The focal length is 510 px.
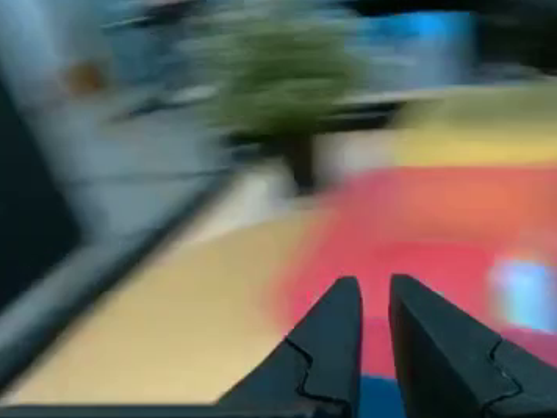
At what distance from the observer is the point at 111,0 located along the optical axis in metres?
3.504

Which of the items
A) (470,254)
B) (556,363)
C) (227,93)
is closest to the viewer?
(556,363)

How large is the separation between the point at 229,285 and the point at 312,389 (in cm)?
39.4

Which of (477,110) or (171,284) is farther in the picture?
(477,110)

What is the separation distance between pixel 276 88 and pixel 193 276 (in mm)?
189

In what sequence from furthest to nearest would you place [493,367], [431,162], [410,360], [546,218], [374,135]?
1. [374,135]
2. [431,162]
3. [546,218]
4. [410,360]
5. [493,367]

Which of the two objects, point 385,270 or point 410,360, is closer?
point 410,360

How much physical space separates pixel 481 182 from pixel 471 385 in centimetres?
33.7

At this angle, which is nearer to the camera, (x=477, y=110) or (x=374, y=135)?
(x=477, y=110)

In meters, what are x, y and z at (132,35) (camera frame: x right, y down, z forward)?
(-1.003, -1.203, 3.582)

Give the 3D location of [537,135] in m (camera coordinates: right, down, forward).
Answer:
(0.276, -0.078, 0.515)

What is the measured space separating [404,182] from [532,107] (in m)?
0.237

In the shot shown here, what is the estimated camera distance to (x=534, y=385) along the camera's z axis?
0.058 metres

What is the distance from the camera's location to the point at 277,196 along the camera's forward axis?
23.27 inches

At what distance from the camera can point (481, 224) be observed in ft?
1.256

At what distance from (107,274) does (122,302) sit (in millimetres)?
48

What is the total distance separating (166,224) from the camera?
579mm

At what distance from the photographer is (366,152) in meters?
0.648

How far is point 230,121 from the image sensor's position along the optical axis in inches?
18.50

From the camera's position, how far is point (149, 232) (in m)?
0.560

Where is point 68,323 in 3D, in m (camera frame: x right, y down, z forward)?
(-0.180, 0.098, 0.454)

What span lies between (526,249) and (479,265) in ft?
0.127

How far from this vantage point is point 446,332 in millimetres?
75
